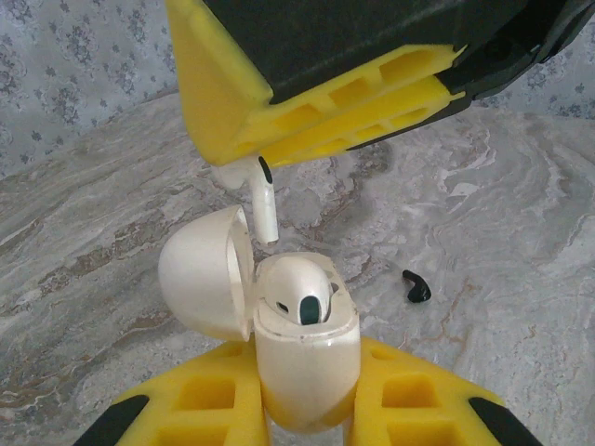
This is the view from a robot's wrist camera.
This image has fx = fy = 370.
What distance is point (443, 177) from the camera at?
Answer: 39.3 cm
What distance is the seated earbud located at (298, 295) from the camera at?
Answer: 6.5 cm
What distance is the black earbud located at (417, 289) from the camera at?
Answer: 26.7 cm
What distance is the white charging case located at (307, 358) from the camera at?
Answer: 6.1 cm
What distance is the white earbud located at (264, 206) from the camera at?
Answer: 9.7 cm
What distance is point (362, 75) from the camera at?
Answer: 6.4 cm
